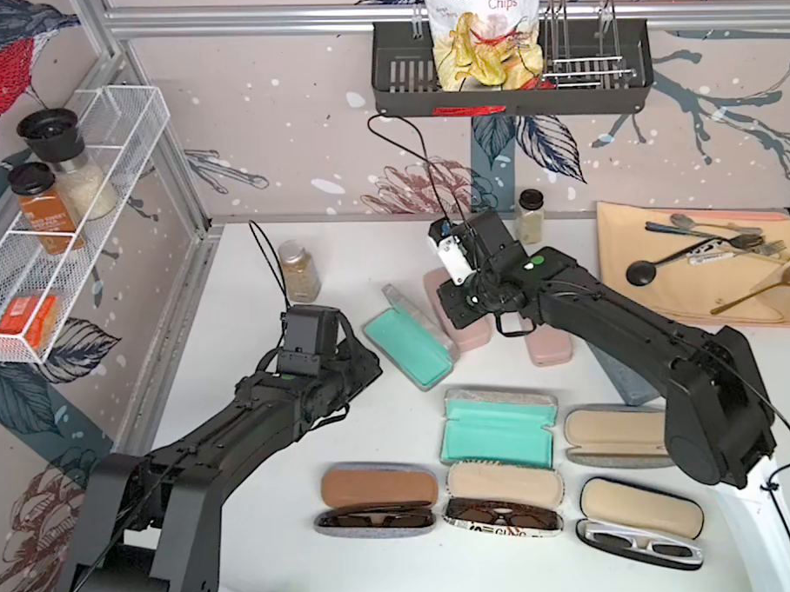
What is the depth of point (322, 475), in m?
0.87
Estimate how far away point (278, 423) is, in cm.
61.9
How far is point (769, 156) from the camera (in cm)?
121.0
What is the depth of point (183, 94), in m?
1.07
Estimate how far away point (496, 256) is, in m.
0.76
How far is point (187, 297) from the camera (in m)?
1.14
